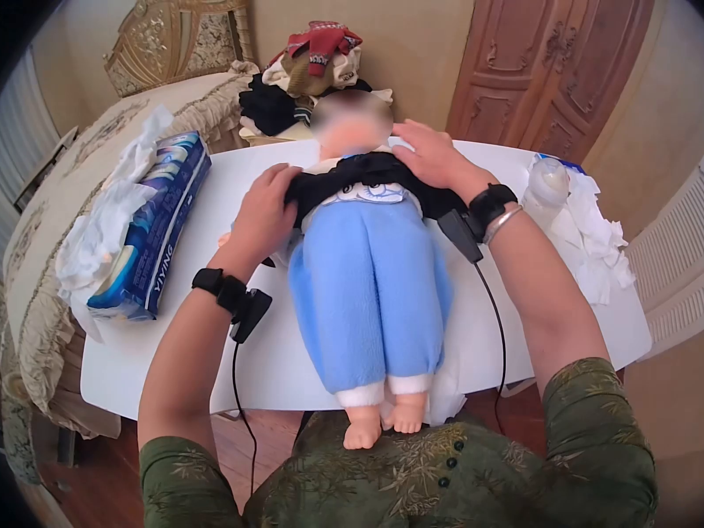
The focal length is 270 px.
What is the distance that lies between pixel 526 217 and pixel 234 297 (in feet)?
1.098

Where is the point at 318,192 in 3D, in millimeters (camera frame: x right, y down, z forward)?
(-45, -95, 353)

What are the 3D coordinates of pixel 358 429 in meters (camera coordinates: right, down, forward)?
(0.003, 0.153, 0.220)

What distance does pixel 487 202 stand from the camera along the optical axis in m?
0.269

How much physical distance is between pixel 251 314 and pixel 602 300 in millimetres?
587

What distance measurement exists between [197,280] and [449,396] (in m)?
0.330

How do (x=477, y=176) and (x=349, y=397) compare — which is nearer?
(x=349, y=397)

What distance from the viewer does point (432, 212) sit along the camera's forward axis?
1.246 feet

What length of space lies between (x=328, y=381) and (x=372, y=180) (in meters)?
0.246

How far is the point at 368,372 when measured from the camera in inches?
9.65

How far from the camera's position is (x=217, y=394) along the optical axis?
0.286 m

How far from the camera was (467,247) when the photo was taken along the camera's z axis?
30.0cm

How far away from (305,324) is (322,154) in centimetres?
28.3

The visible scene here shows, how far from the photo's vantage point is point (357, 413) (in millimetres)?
237

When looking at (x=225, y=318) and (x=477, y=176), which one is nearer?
(x=225, y=318)

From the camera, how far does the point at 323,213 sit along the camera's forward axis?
13.37 inches

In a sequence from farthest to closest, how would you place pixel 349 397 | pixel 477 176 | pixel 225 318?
1. pixel 477 176
2. pixel 225 318
3. pixel 349 397

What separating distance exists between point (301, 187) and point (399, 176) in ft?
0.436

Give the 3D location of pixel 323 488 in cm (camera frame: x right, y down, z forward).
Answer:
(-3.1, 19.8, 18.0)

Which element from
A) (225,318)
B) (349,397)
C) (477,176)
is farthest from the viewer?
(477,176)

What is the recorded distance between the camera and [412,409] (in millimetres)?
254

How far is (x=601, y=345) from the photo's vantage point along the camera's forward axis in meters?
0.170
